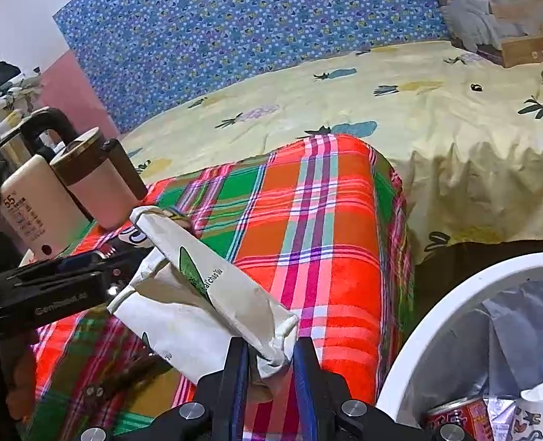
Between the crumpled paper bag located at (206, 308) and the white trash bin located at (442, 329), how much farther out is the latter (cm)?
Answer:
2.5 centimetres
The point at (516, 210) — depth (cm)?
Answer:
43.3 centimetres
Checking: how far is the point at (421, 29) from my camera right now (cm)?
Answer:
109.2 centimetres
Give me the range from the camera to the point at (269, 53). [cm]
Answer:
125.1 centimetres
